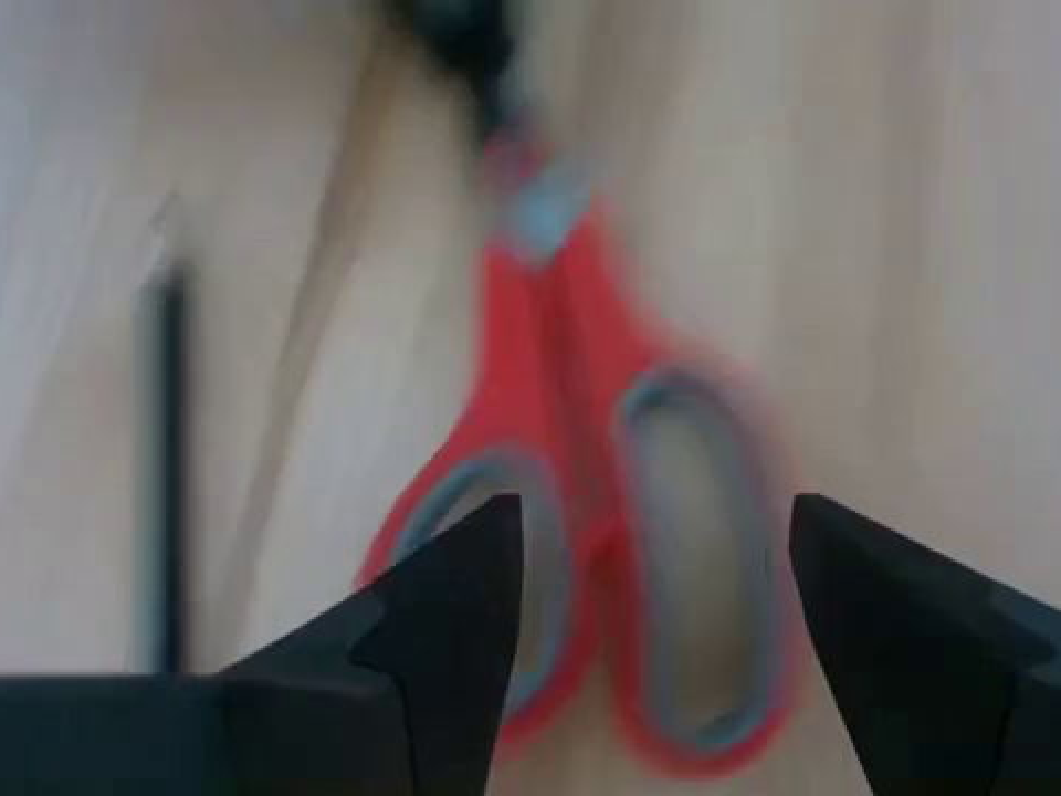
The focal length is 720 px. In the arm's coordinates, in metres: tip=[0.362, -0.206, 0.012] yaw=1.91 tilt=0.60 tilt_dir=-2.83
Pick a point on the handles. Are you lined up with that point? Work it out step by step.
Handles: at (613, 531)
Going straight down, the gripper lands at: (650, 538)
Gap right in the picture ≈ -0.007 m
Gap up in the picture ≈ 0.001 m
Picture right, in the arm's axes = (cos(yaw), sin(yaw)) = (cos(1.91), sin(1.91)) = (-0.333, 0.943)
Picture up, in the arm's axes = (-sin(yaw), cos(yaw)) = (-0.943, -0.333)
Move = gap right · picture right + gap up · picture up = -0.007 · (-0.333, 0.943) + 0.001 · (-0.943, -0.333) = (0.001, -0.007) m
Target = tip + move = (0.362, -0.206) + (0.001, -0.007) = (0.363, -0.213) m
Length of the move = √(0.001² + (-0.007)²) = 0.007 m
Lined up (within 0.02 m)? 0.007 < 0.02, so yes
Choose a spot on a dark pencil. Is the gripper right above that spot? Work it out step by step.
Dark pencil: at (164, 463)
Going straight down, the gripper lands at: (650, 538)
Gap right in the picture ≈ -0.091 m
Gap up in the picture ≈ 0.014 m
Picture right, in the arm's axes = (cos(yaw), sin(yaw)) = (cos(1.91), sin(1.91)) = (-0.333, 0.943)
Picture up, in the arm's axes = (-sin(yaw), cos(yaw)) = (-0.943, -0.333)
Move = gap right · picture right + gap up · picture up = -0.091 · (-0.333, 0.943) + 0.014 · (-0.943, -0.333) = (0.017, -0.090) m
Target = tip + move = (0.362, -0.206) + (0.017, -0.090) = (0.379, -0.296) m
Length of the move = √(0.017² + (-0.090)²) = 0.092 m
Lined up (within 0.02 m)? 0.092 ≥ 0.02, so no
